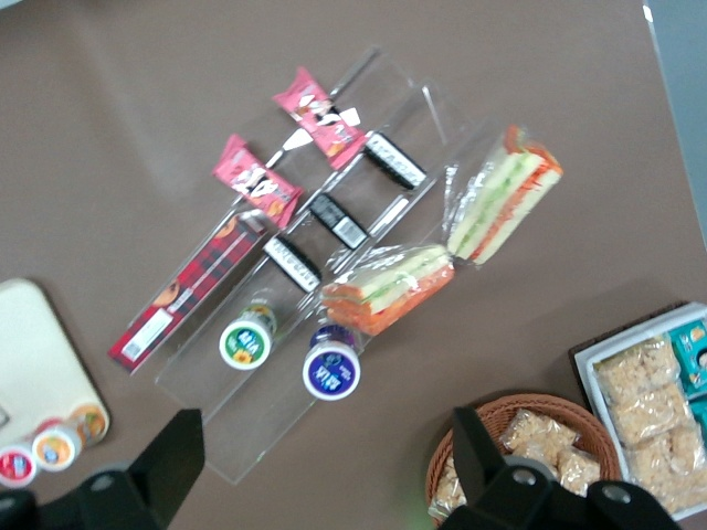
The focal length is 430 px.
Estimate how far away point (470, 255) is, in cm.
46.9
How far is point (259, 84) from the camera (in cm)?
58.3
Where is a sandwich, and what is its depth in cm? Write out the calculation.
Position in the image: (524, 171)
Opposite edges: (477, 185), (525, 215)
Span in pixels = √((525 - 477)² + (215 - 185)²) = 57 px
Actual span ≈ 5.3 cm
Distance from the camera = focal length · actual span / span in pixels = 430 · 5.3 / 57 = 40.0 cm
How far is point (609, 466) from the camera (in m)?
0.633
